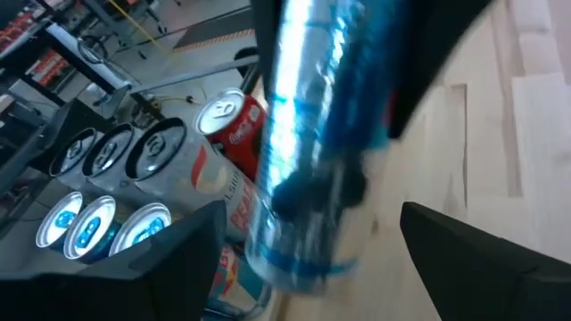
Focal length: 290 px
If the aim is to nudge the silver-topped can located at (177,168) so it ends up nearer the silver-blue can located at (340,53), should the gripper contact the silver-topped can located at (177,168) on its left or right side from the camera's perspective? left
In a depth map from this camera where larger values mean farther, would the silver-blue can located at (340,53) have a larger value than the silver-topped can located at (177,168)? no
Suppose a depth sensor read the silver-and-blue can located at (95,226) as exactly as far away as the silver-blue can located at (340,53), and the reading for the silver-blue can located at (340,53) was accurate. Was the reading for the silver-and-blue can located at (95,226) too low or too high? too low
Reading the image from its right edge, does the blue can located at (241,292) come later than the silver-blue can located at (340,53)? yes
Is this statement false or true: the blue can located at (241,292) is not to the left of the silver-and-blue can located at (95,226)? true
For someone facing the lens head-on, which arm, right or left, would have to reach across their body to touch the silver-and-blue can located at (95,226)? left
